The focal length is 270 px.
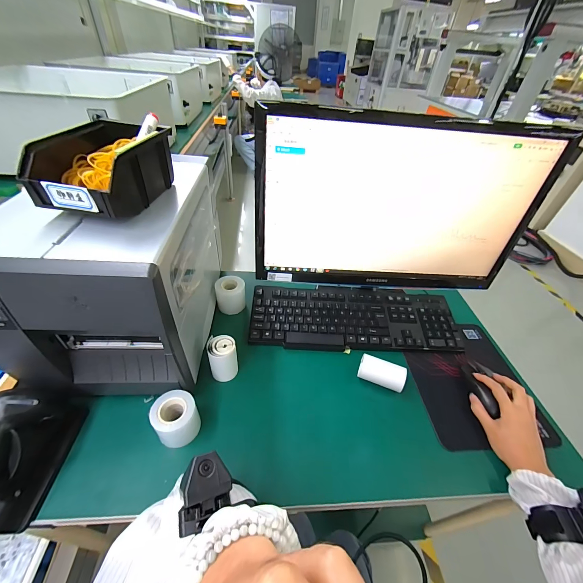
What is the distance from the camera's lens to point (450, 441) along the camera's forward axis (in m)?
0.437

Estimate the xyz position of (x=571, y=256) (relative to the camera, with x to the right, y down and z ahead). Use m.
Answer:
(1.965, -0.244, 1.920)

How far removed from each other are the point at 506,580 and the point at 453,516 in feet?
0.608

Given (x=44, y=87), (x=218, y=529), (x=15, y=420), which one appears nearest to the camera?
(x=218, y=529)

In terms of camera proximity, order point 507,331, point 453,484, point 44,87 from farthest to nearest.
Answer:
point 507,331 > point 44,87 > point 453,484

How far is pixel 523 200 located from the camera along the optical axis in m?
0.487

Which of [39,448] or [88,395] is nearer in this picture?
[39,448]

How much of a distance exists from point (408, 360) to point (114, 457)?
0.522 meters

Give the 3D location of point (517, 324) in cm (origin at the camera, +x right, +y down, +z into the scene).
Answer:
(151.4, 22.2, 183.0)

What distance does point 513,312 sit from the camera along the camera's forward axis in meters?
1.857

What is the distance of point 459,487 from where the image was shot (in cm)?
40.1

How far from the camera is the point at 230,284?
1.948ft

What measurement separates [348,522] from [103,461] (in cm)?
71.8

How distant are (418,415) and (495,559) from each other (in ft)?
2.347

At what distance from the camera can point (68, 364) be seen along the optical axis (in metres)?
0.391

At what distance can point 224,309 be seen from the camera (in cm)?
59.8

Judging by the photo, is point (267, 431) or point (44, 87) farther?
point (44, 87)

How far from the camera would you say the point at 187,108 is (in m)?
1.437

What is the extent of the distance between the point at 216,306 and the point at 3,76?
1.479 metres

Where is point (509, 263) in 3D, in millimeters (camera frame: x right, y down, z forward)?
(1559, -199, 1956)

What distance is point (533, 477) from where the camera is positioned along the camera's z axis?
0.363 metres

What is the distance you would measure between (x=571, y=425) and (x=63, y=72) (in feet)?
9.769

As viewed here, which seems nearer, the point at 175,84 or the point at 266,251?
the point at 266,251
